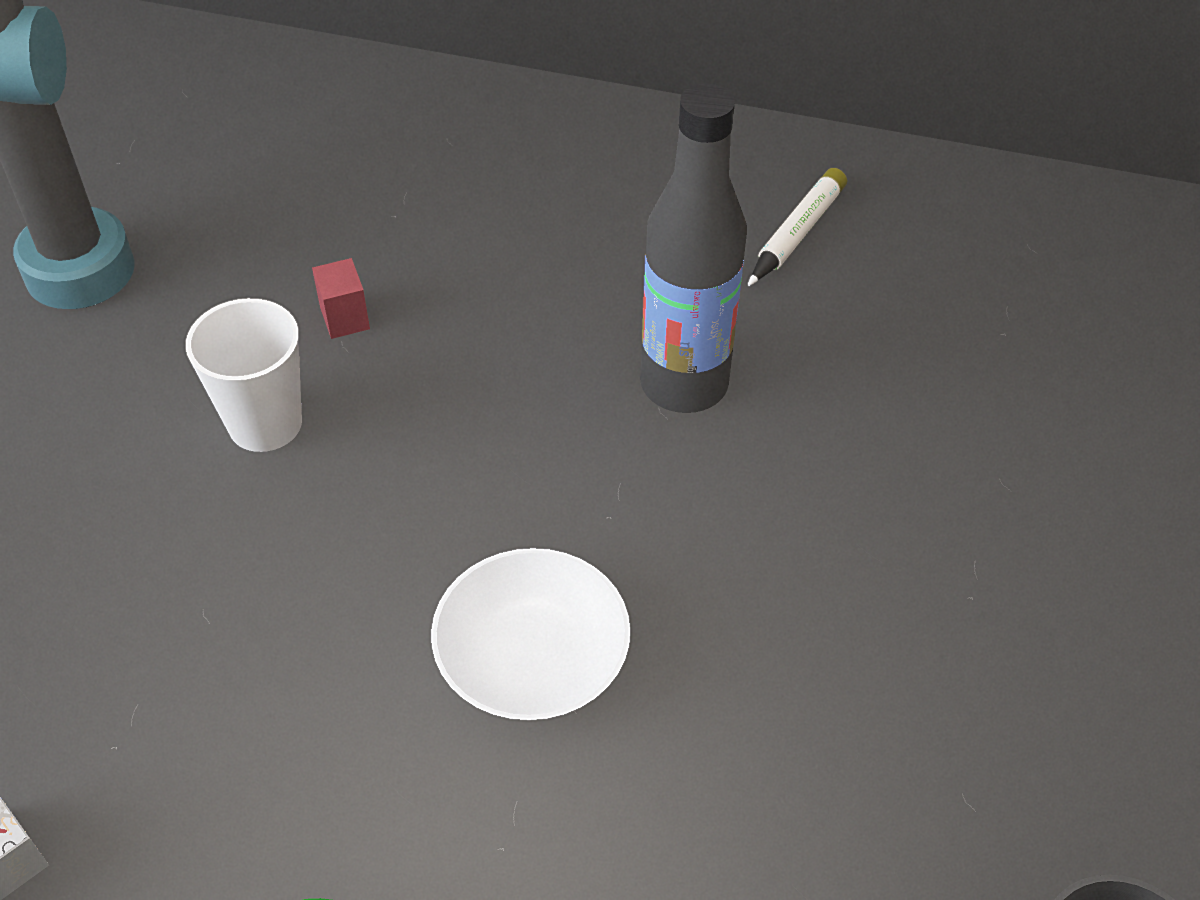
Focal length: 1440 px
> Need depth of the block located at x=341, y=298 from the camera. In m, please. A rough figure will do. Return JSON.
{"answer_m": 0.96}
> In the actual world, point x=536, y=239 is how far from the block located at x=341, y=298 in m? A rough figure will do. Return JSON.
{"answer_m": 0.16}
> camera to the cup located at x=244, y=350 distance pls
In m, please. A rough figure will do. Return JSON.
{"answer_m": 0.92}
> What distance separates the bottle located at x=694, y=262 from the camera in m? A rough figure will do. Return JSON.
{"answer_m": 0.84}
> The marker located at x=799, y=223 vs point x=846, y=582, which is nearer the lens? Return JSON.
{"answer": "point x=846, y=582"}
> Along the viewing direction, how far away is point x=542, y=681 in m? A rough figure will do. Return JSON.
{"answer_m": 0.82}
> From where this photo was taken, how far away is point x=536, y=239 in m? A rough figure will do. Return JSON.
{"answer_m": 1.05}
